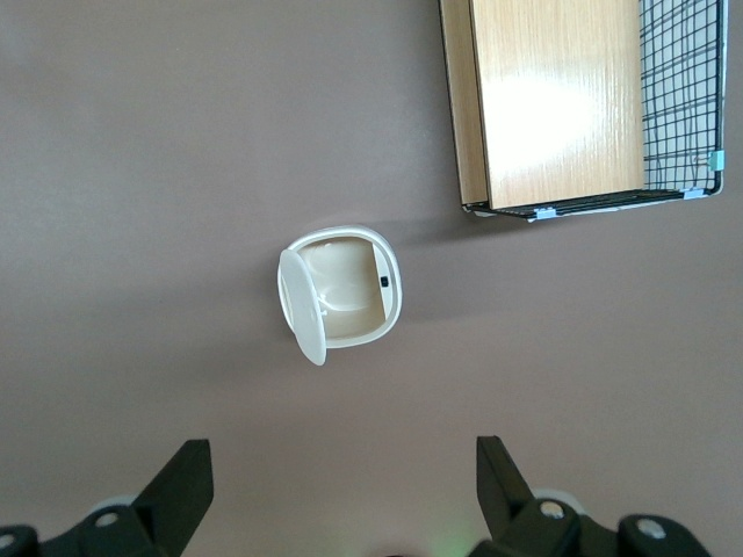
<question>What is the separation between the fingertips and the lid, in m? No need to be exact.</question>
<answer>0.34 m</answer>
